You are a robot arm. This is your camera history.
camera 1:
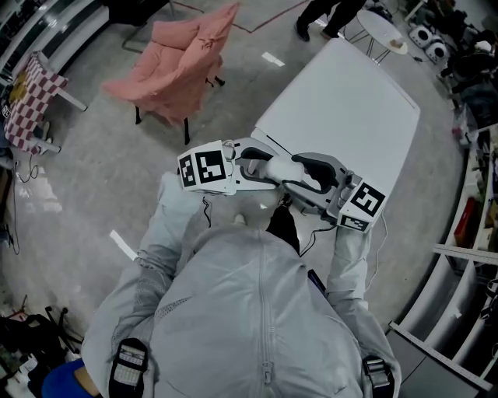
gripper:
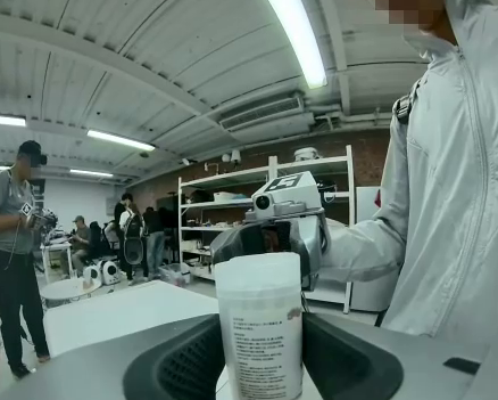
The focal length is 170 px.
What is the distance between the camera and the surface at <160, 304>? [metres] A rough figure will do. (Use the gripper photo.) 0.6 metres
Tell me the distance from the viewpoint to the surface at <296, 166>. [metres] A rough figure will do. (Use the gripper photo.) 2.4 metres
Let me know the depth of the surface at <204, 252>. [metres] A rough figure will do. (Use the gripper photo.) 3.1 metres
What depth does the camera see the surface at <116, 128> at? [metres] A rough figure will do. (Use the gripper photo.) 3.0 metres
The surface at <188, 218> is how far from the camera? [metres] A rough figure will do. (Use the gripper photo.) 4.0 metres
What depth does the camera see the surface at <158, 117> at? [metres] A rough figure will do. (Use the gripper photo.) 2.9 metres
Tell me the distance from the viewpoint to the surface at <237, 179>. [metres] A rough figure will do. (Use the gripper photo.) 3.2 metres
